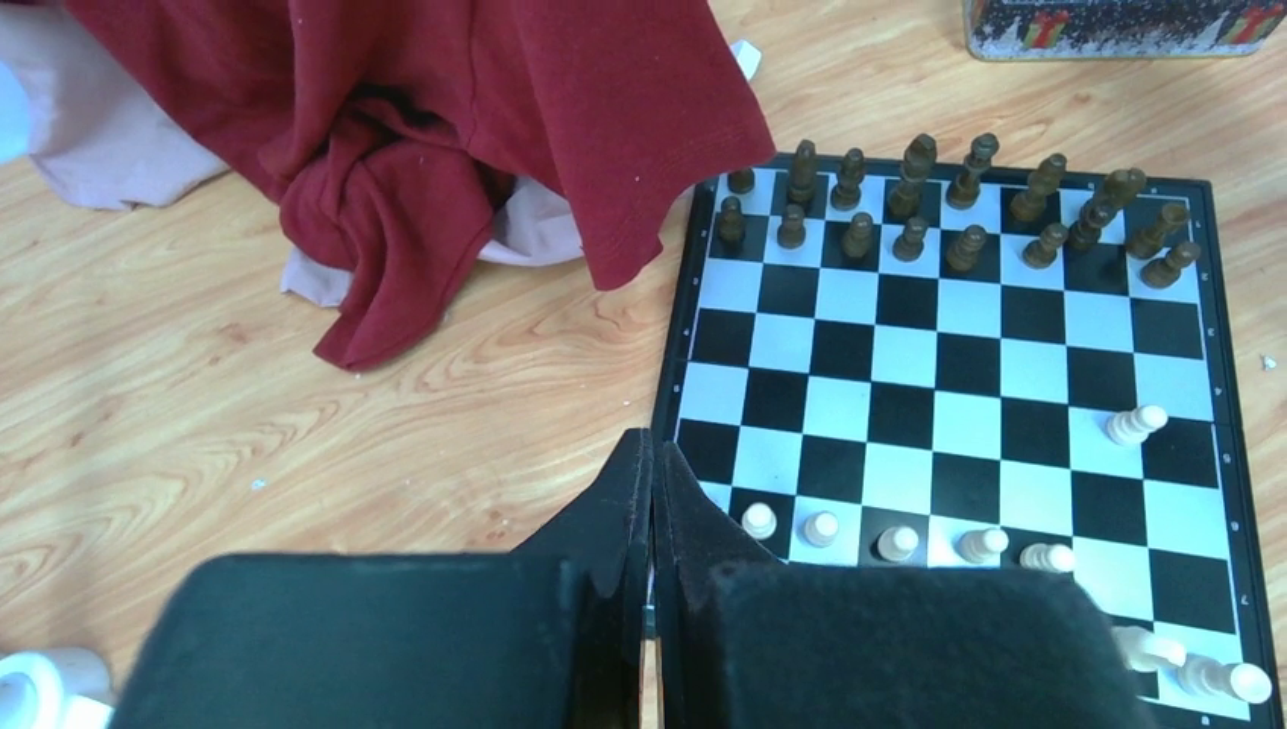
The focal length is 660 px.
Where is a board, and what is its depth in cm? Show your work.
Location: (891, 394)
Edge pixels: (655, 418), (1245, 458)
Apparent size = sqrt((1245 - 655)^2 + (458 - 418)^2) = 591 px
True size: about 28.0 cm
Distance from the camera = focal length * true size / apparent size = 660 * 28.0 / 591 = 31.3 cm
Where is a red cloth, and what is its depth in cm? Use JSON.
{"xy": [381, 107], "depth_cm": 33.4}
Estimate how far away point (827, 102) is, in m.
0.424
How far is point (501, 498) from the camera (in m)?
0.357
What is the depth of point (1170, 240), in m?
0.342
